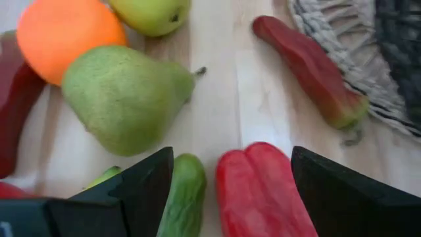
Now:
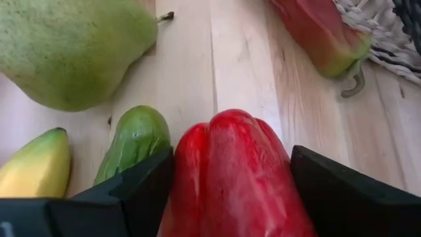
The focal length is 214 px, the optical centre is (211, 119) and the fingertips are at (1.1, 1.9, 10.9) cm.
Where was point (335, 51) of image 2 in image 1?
[340, 111]
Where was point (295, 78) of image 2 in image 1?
[306, 126]
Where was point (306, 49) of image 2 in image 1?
[315, 102]
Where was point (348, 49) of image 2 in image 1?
[350, 110]
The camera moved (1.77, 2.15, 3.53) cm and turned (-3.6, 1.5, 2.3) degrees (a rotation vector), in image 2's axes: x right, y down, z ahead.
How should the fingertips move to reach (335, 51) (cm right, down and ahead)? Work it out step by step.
Same point in image 1: (340, 111)
Lens distortion: small
With the camera's turn undone = (340, 111) rotated by (3.6, -1.5, -2.3) degrees = (332, 93)
Parallax in y = 93 - 51 = 42 px
Pixels from centre = 93 - 119 = -26 px
Depth = (focal length · move down - pixels from centre · move ahead) / parallax = (214 · 2.15 - (-26) · 3.53) / 42 = (460.1 - (-91.78)) / 42 = 551.88 / 42 = 13.1 cm
Right of the camera = (x - centre x) · depth / focal length = (335 - 211) · 13.1 / 214 = 7.6 cm
Down from the camera = (y - centre y) · depth / focal length = (51 - 119) · 13.1 / 214 = -4.2 cm
From the fingertips = (right, down, depth) - fingertips = (7.6, -4.2, 13.1) - (1.1, 1.9, 10.9) = (6.5, -6.1, 2.2) cm
Between the fingers? no
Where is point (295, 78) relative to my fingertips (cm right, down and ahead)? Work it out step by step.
Same point in image 1: (306, 126)
Lens distortion: small
With the camera's turn undone = (306, 126) rotated by (3.6, -1.5, -2.3) degrees = (299, 109)
Parallax in y = 109 - 78 = 31 px
Pixels from centre = 109 - 119 = -10 px
Depth = (focal length · move down - pixels from centre · move ahead) / parallax = (214 · 2.15 - (-10) · 3.53) / 31 = (460.1 - (-35.3)) / 31 = 495.4 / 31 = 16.0 cm
Right of the camera = (x - centre x) · depth / focal length = (295 - 211) · 16.0 / 214 = 6.3 cm
Down from the camera = (y - centre y) · depth / focal length = (78 - 119) · 16.0 / 214 = -3.1 cm
From the fingertips = (right, down, depth) - fingertips = (6.3, -3.1, 16.0) - (1.1, 1.9, 10.9) = (5.2, -5.0, 5.1) cm
Between the fingers? no
